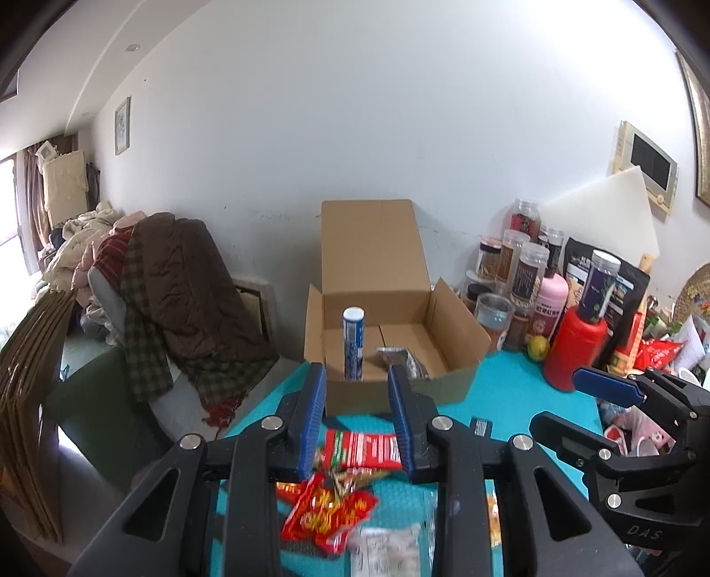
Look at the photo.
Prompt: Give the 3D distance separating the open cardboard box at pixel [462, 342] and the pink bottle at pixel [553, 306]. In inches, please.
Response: 9.5 in

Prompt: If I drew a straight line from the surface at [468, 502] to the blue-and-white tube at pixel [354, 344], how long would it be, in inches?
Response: 13.3 in

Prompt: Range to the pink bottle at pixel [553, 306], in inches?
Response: 18.0 in

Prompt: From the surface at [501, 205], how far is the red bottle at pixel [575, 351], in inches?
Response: 14.5 in

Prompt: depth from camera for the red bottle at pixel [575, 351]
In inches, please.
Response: 14.2 in

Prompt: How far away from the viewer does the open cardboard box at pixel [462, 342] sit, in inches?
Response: 17.0 in

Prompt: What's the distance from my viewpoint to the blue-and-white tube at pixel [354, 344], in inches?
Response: 15.0 in

